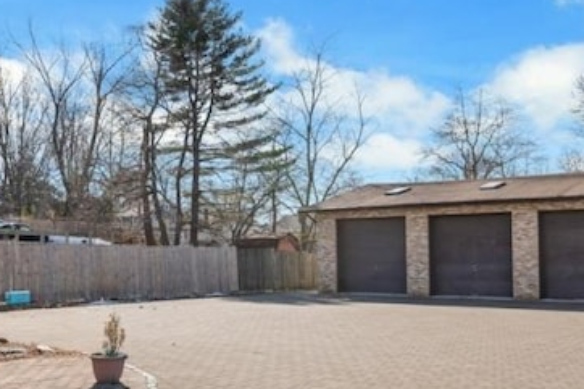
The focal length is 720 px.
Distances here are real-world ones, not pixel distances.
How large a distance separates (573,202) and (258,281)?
12.9 meters

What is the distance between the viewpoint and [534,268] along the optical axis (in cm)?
2169

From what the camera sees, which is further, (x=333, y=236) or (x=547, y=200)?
(x=333, y=236)

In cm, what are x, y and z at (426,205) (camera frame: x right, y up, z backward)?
(453, -39, -2403)

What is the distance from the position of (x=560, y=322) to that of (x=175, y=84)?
22.8 metres

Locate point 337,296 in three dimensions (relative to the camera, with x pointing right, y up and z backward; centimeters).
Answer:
(162, -359, -2513)

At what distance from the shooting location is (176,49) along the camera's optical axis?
109ft

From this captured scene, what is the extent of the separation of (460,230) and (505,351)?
43.2ft

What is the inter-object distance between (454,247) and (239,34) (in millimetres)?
15954

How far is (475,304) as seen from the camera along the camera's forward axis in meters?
20.5

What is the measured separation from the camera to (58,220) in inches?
1400

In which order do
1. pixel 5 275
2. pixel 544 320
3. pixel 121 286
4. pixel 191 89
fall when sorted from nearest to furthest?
pixel 544 320 → pixel 5 275 → pixel 121 286 → pixel 191 89

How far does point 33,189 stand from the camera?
40.0m

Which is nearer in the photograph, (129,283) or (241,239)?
(129,283)

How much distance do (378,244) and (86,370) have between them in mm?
17985

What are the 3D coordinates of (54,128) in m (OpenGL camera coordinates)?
(-12.36, 3.41, -37.91)

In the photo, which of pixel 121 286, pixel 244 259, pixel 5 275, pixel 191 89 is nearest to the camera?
pixel 5 275

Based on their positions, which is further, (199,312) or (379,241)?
(379,241)

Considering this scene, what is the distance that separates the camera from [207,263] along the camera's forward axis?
26757mm

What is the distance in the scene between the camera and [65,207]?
129ft

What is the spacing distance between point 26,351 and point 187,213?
2758cm

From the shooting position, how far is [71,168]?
3946cm

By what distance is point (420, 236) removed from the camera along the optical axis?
79.6 feet
